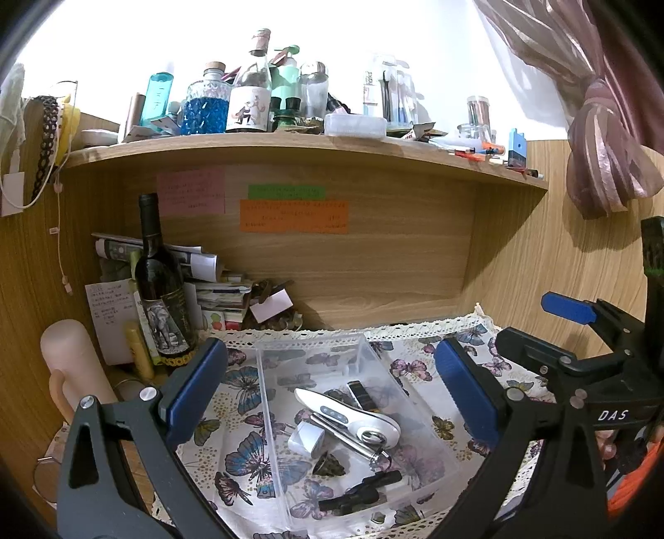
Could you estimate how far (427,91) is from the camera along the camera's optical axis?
44.9cm

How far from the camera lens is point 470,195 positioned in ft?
1.71

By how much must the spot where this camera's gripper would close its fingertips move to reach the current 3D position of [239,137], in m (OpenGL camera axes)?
(-0.092, 0.165, -0.088)

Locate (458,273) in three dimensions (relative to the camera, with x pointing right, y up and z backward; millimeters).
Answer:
(314, -14, -579)

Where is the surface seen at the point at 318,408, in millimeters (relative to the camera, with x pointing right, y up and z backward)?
(-17, -180, -291)

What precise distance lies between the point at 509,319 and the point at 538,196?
0.25 metres

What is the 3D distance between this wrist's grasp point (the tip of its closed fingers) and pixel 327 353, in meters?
0.26

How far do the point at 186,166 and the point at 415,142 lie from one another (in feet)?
1.26

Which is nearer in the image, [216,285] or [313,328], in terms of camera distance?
[216,285]

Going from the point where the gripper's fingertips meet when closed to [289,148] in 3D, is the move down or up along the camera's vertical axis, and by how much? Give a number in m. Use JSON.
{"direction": "up", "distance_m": 0.162}

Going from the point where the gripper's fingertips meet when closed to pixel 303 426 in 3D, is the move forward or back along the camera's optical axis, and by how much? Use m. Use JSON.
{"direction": "forward", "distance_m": 0.109}

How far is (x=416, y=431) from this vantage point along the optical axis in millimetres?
265

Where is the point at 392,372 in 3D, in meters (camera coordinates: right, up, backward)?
(0.101, -0.176, -0.392)

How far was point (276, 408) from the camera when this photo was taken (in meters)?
0.30

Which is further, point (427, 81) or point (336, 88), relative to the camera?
point (427, 81)

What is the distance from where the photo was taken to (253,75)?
0.23 metres

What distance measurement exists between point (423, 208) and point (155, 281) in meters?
0.51

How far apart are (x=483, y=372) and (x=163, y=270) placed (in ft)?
1.12

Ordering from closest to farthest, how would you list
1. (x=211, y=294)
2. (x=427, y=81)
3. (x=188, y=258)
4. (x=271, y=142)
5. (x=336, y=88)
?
(x=271, y=142)
(x=188, y=258)
(x=211, y=294)
(x=336, y=88)
(x=427, y=81)

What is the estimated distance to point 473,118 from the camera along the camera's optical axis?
16.19 inches

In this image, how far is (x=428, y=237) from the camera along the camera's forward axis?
535 millimetres

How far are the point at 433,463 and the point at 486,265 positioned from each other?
43.7 cm

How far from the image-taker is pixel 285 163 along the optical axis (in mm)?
426

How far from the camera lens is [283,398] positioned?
323 mm

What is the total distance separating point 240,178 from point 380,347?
40.6 centimetres

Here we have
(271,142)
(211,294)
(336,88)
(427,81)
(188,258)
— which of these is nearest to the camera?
(271,142)
